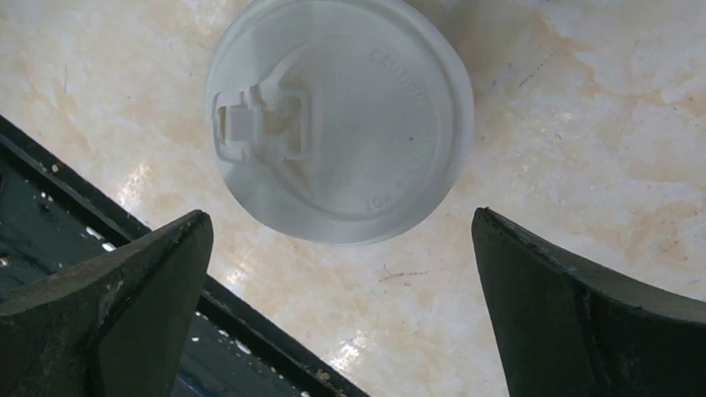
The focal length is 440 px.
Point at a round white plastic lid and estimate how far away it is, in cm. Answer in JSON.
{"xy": [339, 88], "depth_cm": 13.3}
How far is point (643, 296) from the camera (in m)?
0.08
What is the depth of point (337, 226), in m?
0.14
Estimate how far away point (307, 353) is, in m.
0.32
